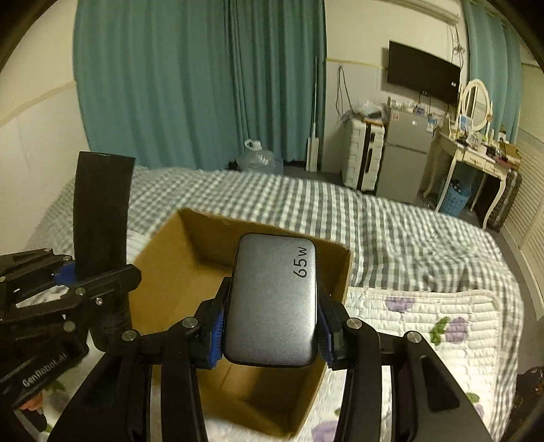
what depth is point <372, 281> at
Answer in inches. Point <372, 281> sits 11.0 inches from the camera.
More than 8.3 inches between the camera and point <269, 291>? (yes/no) no
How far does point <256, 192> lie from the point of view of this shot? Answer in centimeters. The distance between the lens and point <256, 192> is 43.8 centimeters.
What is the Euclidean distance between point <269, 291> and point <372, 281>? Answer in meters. Point <372, 281> lies at a distance from point <269, 291> of about 0.245 meters.
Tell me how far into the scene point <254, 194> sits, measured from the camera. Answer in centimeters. From the lens, point <254, 194> is about 43.0 centimeters away.
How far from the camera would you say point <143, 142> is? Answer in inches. Looking through the camera, point <143, 142> is about 41.0 inches away.
